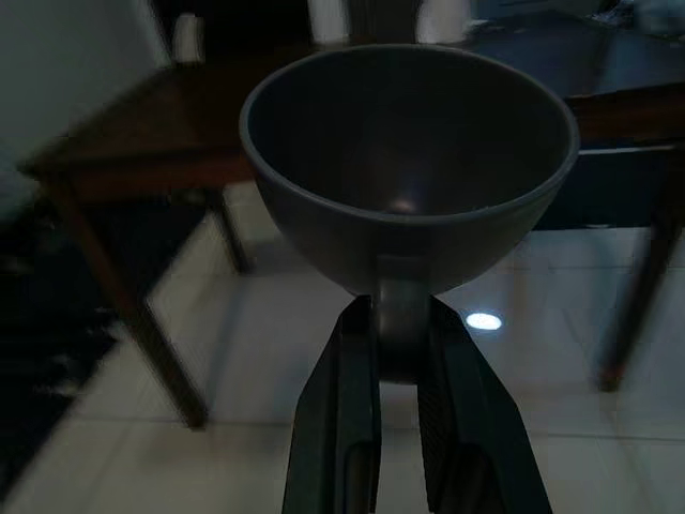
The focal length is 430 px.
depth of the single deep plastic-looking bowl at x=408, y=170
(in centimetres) 16.3
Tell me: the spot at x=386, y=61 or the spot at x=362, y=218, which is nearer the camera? spot at x=362, y=218
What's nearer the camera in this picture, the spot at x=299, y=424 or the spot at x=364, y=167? spot at x=299, y=424
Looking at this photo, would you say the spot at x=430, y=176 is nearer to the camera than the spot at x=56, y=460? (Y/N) Y.
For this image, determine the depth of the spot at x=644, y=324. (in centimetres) 74.3
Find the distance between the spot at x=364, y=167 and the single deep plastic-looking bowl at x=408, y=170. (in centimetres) 1.6
